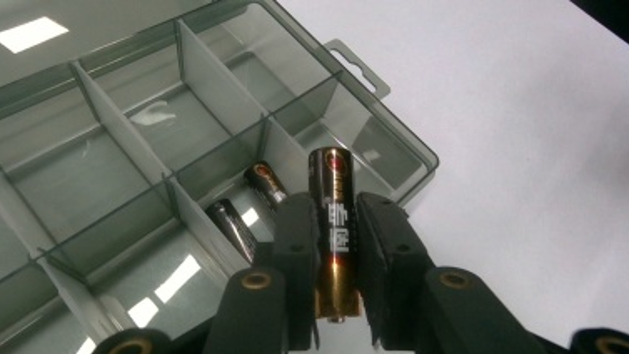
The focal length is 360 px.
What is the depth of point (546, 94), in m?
0.265
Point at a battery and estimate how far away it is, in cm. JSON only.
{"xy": [329, 159], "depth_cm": 9.2}
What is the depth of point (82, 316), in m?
0.109
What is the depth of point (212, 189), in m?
0.174
